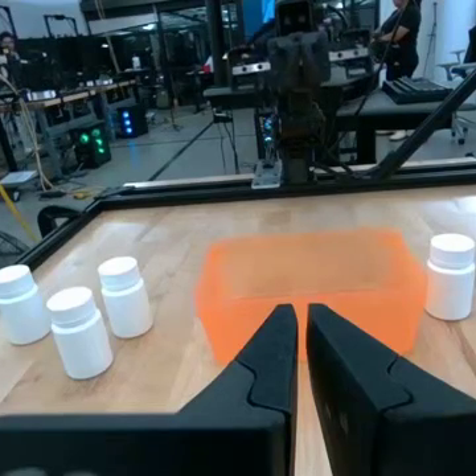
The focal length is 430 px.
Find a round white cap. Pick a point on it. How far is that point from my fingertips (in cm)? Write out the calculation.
Where the fingertips would meet: at (297, 317), depth ≈ 11.0 cm
Round white cap: at (452, 246), depth ≈ 36.8 cm
Forward = object depth - fingertip depth = 36.8 - 11.0 = 25.8 cm
Right of the fingertips ≈ 15.8 cm
Down from the fingertips ≈ -1.5 cm
Straight-line distance = √(forward² + right² + down²) = √(25.8² + 15.8² + (-1.5)²) = 30.3 cm
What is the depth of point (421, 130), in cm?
69.0
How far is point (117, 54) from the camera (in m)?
4.515
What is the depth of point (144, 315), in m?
0.413
